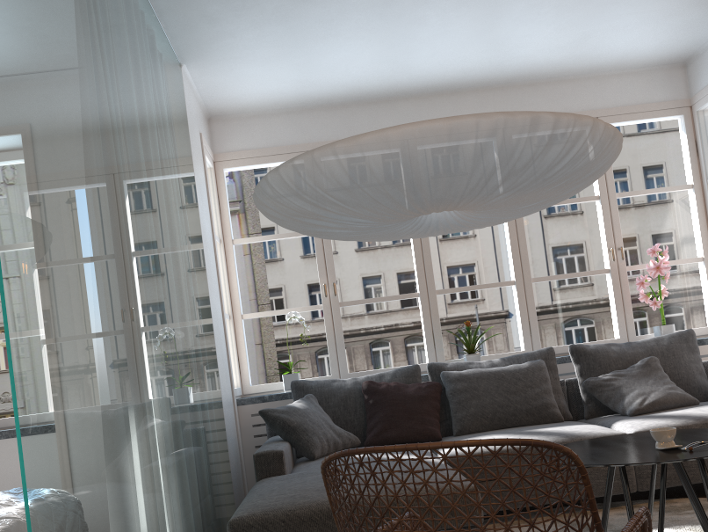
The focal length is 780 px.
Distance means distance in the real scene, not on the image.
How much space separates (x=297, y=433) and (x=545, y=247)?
52.5m

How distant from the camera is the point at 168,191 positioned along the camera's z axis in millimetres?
3674

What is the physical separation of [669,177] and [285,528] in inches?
2128

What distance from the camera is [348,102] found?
565cm

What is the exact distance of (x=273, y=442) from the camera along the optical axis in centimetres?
421

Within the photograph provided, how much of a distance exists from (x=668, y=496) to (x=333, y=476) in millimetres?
2925

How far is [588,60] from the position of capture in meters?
5.45

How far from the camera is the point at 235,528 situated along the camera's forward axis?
9.26ft

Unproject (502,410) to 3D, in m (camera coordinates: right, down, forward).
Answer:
(0.87, 0.85, 4.51)

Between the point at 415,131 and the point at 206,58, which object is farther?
the point at 206,58

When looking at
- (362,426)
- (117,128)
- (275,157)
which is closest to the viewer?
(117,128)

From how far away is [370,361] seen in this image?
60.6 m

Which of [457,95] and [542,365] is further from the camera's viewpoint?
[457,95]

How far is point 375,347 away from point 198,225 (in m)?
56.6

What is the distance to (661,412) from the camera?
168 inches

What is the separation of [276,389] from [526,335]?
1.80 m

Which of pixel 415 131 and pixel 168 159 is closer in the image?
pixel 415 131

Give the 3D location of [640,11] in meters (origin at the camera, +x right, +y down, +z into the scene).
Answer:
(1.70, -1.50, 4.77)

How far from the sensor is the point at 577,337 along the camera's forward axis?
53.2 metres

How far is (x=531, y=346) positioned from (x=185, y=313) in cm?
274

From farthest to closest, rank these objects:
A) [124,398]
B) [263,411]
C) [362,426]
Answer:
1. [362,426]
2. [263,411]
3. [124,398]

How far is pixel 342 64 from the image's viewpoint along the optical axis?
498cm

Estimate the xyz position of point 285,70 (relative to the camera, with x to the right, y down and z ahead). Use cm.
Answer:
(-43, -120, 496)
